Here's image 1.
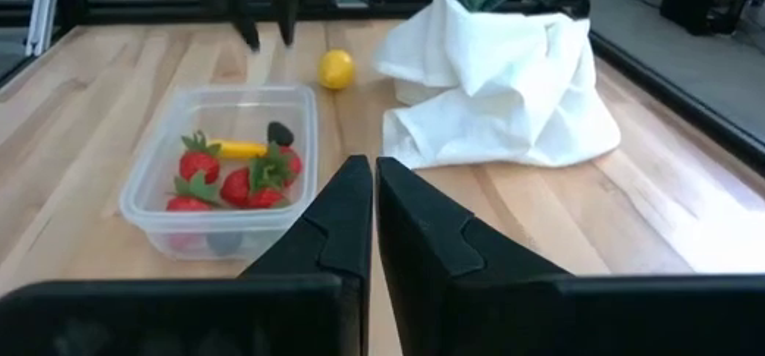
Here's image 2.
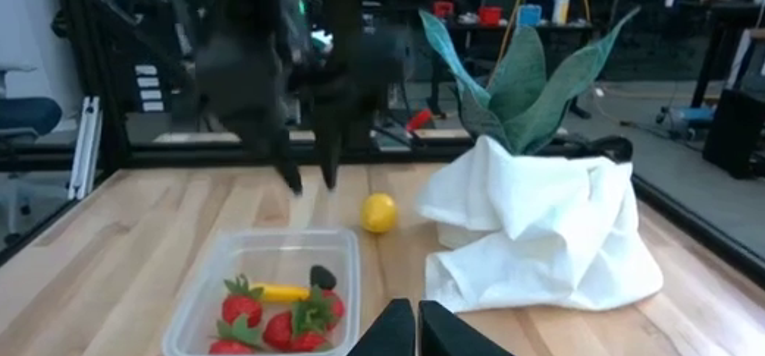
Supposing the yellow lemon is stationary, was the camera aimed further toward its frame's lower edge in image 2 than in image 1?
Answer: no
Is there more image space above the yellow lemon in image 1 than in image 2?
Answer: no
